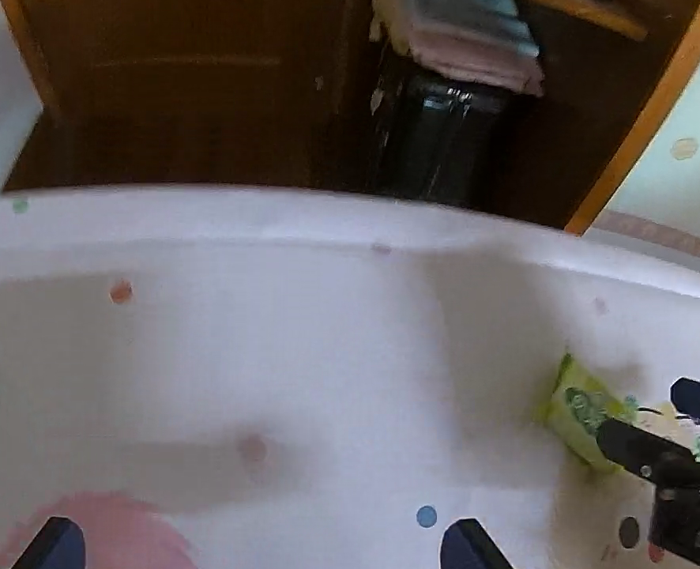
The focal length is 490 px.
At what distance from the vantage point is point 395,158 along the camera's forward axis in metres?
1.045

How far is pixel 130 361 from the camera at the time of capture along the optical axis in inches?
9.05

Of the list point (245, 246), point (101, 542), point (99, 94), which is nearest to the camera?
point (101, 542)

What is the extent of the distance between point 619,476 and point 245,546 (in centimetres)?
21.0

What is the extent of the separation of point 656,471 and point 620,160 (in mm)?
663

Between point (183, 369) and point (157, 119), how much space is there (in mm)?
1262

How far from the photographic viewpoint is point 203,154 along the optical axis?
121.8 cm

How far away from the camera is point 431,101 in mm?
899

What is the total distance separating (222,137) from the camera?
1.254 m

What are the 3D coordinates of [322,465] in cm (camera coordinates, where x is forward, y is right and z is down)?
(21.6, -1.2, 8.4)

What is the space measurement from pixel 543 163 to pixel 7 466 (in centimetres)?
94.1

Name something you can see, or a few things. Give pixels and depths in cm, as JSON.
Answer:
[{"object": "wooden door", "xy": [174, 8], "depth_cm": 102.3}, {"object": "black bin", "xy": [442, 134], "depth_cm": 96.4}]

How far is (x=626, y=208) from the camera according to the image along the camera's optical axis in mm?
791

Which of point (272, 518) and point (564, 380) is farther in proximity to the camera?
point (564, 380)

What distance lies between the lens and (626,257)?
32.2cm

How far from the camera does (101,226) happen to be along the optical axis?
0.899 ft

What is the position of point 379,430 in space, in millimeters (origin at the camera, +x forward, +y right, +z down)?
(229, 15, 70)

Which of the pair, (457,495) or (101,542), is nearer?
(101,542)
